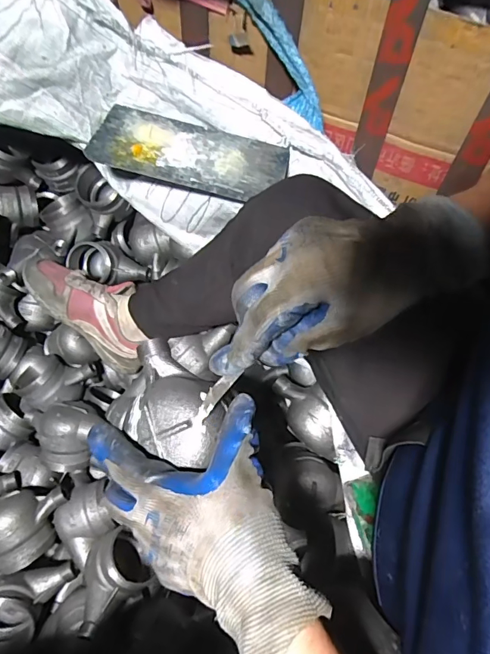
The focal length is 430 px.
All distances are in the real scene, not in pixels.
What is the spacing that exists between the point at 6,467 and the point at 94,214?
16.45 inches

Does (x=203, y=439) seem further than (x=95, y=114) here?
No

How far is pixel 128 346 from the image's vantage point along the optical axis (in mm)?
678

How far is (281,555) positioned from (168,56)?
55.4 cm

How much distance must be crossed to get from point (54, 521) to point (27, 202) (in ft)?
1.734

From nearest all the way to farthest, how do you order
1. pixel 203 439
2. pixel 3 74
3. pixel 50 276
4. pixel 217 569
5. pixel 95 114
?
pixel 217 569 → pixel 203 439 → pixel 3 74 → pixel 95 114 → pixel 50 276

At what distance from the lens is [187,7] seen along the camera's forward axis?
56.1 centimetres

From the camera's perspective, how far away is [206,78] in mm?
538

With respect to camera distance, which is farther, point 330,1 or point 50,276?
point 50,276

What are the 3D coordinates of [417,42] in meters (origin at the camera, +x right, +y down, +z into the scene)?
(0.193, -0.318, 0.484)

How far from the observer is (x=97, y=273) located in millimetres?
798

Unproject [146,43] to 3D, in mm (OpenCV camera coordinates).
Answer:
(-120, -347, 531)

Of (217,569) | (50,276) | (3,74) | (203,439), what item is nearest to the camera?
(217,569)

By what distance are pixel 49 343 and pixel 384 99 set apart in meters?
0.614

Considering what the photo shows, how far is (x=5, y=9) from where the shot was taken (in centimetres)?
47.8

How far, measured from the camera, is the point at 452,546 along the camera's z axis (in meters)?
0.192

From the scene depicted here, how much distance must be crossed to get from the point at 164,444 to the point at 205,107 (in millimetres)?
448

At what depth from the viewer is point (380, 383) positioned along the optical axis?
1.315 feet

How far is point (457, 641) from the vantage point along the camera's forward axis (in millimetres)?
167

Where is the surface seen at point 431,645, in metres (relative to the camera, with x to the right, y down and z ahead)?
(0.077, 0.131, 0.178)

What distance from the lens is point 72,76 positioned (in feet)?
1.702

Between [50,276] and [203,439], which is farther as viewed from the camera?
[50,276]

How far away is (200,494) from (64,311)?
493 millimetres
